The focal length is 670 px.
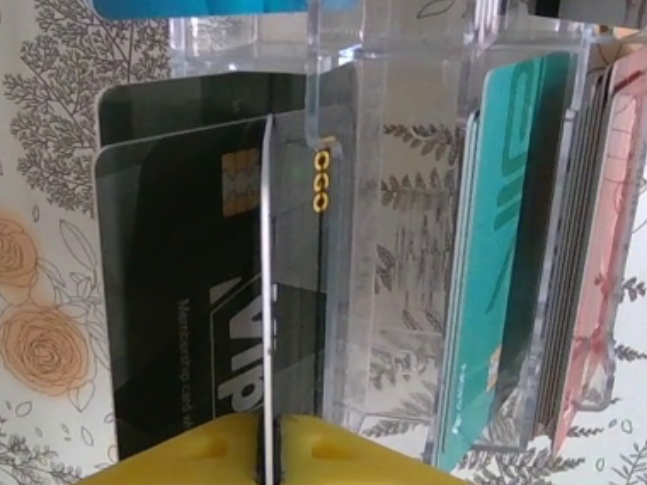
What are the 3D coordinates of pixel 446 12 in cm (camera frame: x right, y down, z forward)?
(2.2, -4.1, 12.0)

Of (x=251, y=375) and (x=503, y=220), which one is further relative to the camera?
(x=503, y=220)

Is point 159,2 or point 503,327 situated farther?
point 503,327

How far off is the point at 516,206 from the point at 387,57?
5.1cm

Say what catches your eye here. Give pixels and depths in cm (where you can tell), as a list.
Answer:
- black VIP card [184,310]: 10.9 cm
- thin card [266,291]

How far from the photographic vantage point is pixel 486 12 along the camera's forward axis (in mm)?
116

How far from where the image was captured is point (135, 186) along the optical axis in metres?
0.095

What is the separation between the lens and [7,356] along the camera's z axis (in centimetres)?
25.0

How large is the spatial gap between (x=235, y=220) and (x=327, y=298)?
0.030 meters

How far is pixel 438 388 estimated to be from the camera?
14.7cm

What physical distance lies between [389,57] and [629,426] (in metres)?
0.166

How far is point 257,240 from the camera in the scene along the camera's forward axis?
0.117 m

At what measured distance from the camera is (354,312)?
13.9 cm

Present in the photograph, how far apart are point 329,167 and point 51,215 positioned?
14.0cm

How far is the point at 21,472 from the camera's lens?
10.69 inches

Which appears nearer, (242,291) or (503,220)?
(242,291)

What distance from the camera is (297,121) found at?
0.114m

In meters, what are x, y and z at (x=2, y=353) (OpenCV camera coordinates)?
(-0.125, 0.043, 0.250)
